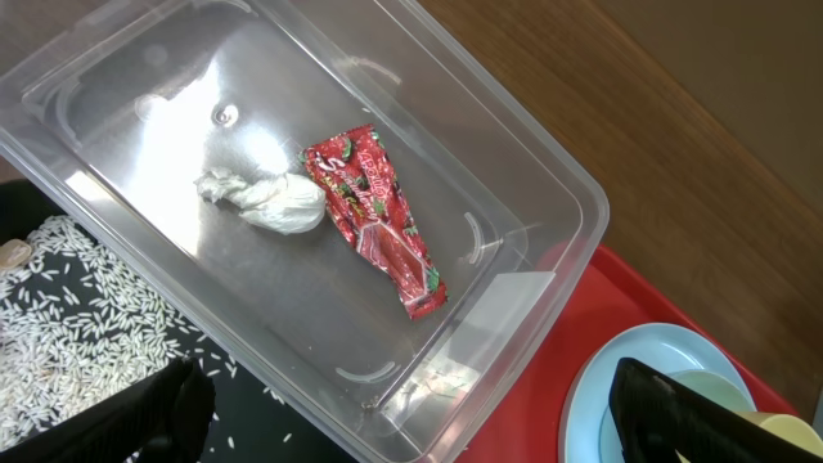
(1) If the jaws kept going straight ahead, would they pass within 1.6 inches of the white tissue at x=280, y=203? True or false?
Solution: false
(2) fingertips to the white tissue at x=280, y=203, forward component along the gripper's axis only in inches?
Solution: 6.2
